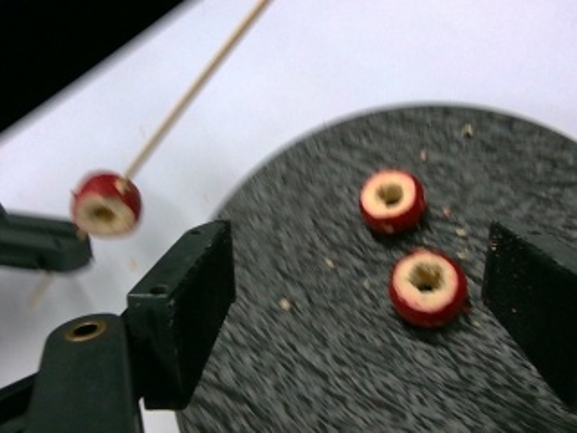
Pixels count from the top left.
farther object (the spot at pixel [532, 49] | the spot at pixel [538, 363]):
The spot at pixel [532, 49].
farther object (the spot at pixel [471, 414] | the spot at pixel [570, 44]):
The spot at pixel [570, 44].
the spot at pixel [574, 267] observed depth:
0.066 m.
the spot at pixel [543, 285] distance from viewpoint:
0.073 m.
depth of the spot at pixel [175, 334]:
0.069 m.
